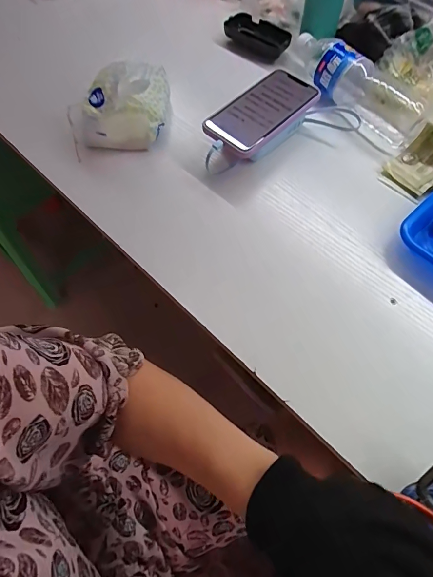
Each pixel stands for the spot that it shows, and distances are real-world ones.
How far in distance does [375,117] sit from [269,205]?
23.4 cm

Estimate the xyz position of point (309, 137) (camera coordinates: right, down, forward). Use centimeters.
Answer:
(13.0, -21.2, 50.7)

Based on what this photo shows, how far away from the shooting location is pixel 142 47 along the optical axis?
2.365 ft

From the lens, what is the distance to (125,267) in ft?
4.190

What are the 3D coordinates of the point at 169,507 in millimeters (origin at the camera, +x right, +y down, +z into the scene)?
(-56, 262, 433)

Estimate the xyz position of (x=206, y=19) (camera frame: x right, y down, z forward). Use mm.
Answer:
(-22, -572, 770)

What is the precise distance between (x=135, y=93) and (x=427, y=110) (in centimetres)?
38.5

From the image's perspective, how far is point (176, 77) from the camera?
0.851 m

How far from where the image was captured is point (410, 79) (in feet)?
1.651

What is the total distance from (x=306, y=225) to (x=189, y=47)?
23.60 inches

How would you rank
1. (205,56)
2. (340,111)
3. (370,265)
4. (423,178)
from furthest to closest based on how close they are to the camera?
(205,56), (340,111), (423,178), (370,265)

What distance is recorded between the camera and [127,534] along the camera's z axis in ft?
1.305

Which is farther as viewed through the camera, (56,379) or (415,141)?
(415,141)

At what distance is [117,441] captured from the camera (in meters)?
0.313

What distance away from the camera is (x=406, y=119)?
0.550m

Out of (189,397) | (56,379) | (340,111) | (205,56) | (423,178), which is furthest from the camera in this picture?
(205,56)

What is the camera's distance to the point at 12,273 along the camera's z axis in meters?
1.394

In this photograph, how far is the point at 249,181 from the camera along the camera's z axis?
1.755 ft

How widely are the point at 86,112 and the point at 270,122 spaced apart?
23.8 cm

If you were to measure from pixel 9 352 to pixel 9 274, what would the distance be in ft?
4.515

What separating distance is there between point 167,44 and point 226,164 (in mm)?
459

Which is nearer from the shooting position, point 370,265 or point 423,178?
point 370,265

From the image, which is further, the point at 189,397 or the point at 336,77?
the point at 336,77
